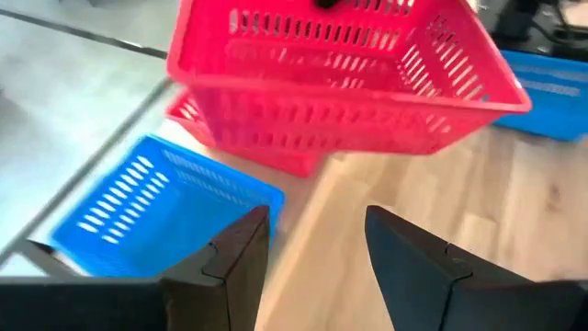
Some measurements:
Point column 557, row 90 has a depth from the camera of 461 mm.
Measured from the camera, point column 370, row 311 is 351 mm away.
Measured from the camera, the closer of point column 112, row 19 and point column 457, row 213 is point column 457, row 213.
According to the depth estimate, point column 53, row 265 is 243 mm from the camera.
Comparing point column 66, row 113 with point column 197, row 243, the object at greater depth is point column 66, row 113.
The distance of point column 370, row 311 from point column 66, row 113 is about 2396 mm.
